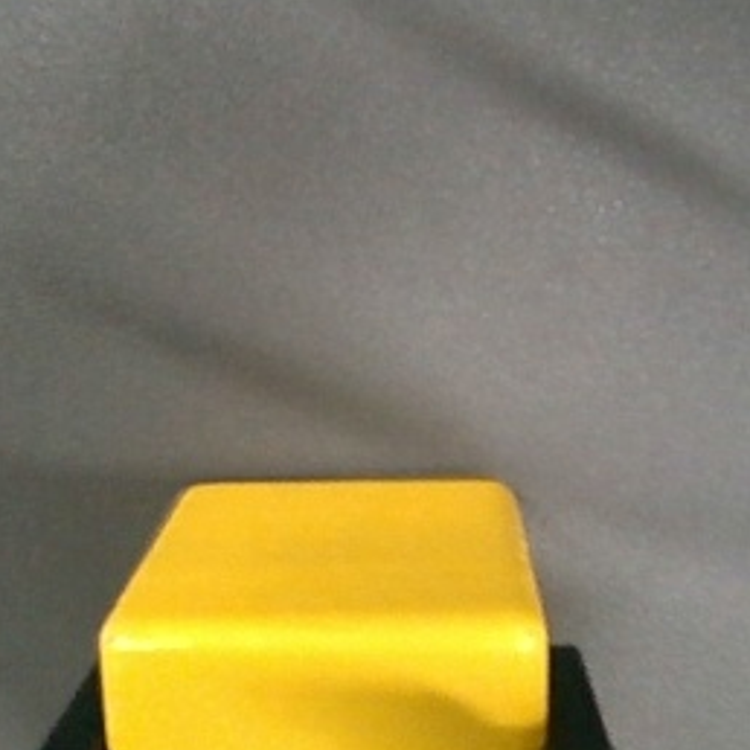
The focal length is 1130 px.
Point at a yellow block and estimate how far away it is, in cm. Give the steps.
Position in the image: (321, 649)
Edges: (109, 742), (542, 742)
Span in pixels = 542 - 109 = 433 px
True span ≈ 4.9 cm
Depth = focal length · true span / span in pixels = 1130 · 4.9 / 433 = 12.8 cm
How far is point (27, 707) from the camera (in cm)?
17.8
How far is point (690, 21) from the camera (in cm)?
16.0
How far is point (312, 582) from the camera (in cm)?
13.6
